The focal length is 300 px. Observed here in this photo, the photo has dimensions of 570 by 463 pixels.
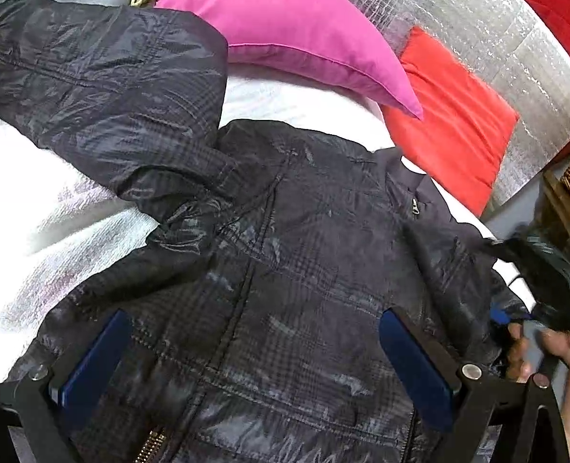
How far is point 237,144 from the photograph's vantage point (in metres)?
0.26

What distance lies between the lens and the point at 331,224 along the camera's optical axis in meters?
0.26

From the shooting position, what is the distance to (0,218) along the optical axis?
127 millimetres

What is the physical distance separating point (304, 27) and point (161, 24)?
0.14 meters

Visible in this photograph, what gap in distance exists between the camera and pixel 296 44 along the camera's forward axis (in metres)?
0.26

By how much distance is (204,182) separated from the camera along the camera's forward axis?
171 mm

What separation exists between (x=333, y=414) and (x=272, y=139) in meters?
0.26

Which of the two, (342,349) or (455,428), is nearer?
(455,428)

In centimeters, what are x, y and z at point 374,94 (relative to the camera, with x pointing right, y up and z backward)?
(12.2, 17.8, -34.6)

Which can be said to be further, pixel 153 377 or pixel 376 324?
pixel 376 324

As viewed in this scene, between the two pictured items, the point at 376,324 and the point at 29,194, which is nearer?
the point at 29,194

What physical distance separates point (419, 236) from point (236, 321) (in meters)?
0.22

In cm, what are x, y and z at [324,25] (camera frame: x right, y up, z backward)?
(5.0, 22.2, -26.1)

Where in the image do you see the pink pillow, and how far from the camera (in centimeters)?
(276,16), 23.3 centimeters

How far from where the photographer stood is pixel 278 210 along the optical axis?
9.29 inches

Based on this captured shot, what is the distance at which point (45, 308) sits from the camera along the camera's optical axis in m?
0.12

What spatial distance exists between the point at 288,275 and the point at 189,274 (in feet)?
0.23

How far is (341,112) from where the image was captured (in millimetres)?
408
